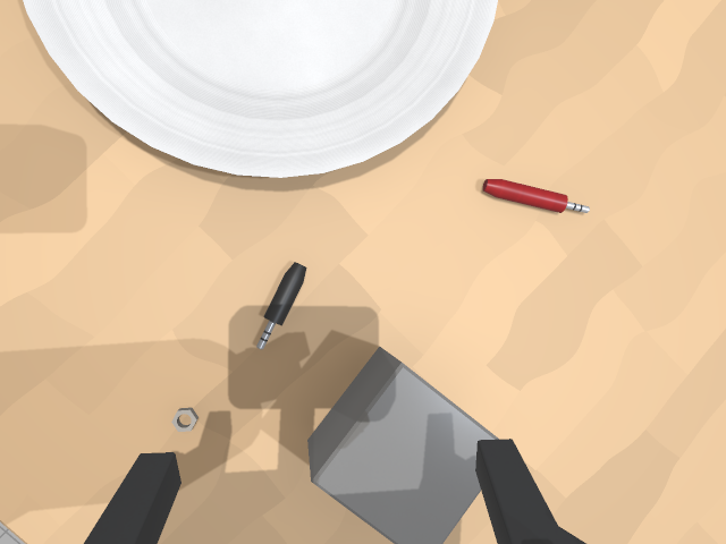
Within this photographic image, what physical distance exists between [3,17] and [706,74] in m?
0.350

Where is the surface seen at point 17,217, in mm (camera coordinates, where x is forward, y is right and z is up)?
(236, -156, 25)

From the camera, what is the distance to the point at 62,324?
9.33 inches

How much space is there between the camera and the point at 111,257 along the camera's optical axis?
9.46 inches

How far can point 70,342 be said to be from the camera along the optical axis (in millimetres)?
237

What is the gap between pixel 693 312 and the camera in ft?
0.910

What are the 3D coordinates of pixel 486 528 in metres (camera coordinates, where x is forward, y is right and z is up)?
(0.260, 0.061, -0.128)

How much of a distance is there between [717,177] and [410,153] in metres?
0.169

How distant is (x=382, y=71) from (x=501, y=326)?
0.138 meters

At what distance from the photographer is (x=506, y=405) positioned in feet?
0.862

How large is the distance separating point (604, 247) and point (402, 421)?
14.9 cm

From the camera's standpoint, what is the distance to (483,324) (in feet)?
0.861

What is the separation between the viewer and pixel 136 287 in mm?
241

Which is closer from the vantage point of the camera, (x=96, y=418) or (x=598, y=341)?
(x=96, y=418)

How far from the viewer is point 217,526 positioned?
243mm

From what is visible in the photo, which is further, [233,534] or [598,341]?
[598,341]
